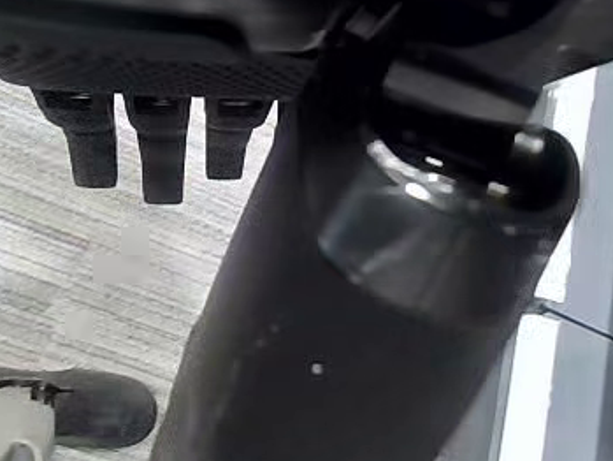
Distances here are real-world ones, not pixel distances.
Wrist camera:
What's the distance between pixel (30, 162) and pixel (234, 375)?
Just about 20.8 in.
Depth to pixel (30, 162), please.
20.3 in, roughly.
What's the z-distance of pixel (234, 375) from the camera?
That's 2.9 in.
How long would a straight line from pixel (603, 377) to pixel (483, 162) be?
About 24.8 in.
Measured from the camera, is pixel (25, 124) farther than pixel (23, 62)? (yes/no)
Yes.
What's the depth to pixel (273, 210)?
I'd say 2.7 in.
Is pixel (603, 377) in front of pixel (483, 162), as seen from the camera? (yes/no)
No.
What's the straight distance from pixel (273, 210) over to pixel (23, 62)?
Best guess: 1.5 in.
